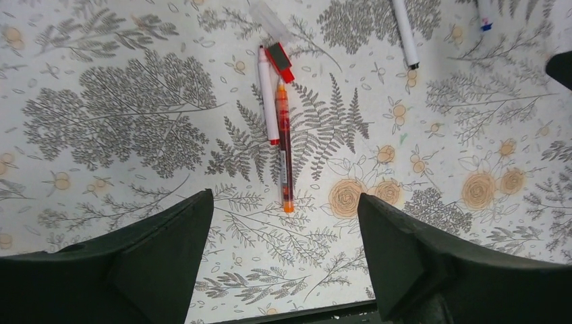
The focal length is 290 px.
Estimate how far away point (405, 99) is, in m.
0.280
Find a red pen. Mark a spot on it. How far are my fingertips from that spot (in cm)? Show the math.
Where the fingertips would meet: at (283, 201), depth ≈ 14.9 cm
Red pen: at (287, 183), depth ≈ 26.3 cm
Ahead = object depth - fingertip depth = 26.3 - 14.9 = 11.4 cm
Right of the fingertips ≈ 0.2 cm
Down from the fingertips ≈ -0.2 cm
Total distance = √(ahead² + right² + down²) = √(11.4² + 0.2² + (-0.2)²) = 11.4 cm
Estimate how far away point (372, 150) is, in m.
0.282
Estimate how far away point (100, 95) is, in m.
0.237
